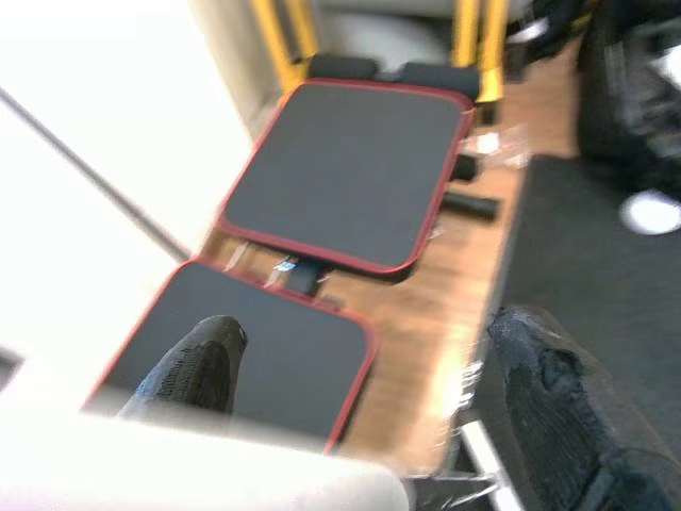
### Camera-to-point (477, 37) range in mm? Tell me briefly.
1067mm, roughly.

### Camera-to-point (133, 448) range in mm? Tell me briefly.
58mm, roughly.

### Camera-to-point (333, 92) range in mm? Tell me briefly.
641mm, roughly.

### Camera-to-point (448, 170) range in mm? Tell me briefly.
516mm, roughly.

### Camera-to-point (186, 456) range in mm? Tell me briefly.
61mm, roughly.

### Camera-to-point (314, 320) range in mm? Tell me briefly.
454mm, roughly.

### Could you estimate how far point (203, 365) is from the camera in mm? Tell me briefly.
The camera is 81mm from point (203, 365).

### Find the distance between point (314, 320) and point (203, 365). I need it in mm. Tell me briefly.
Around 377mm, point to point.

